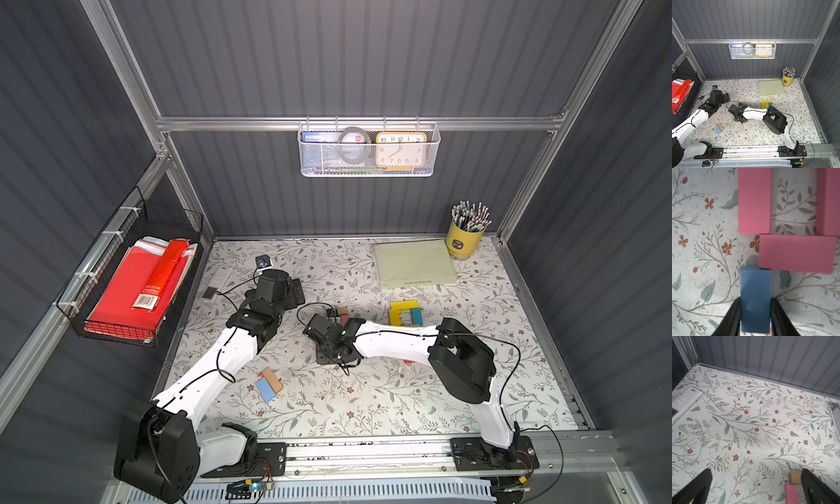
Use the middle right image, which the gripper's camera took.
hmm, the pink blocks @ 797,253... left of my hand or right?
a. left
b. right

b

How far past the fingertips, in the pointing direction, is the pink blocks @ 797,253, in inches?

0.3 in.

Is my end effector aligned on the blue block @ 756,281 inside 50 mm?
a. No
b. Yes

b

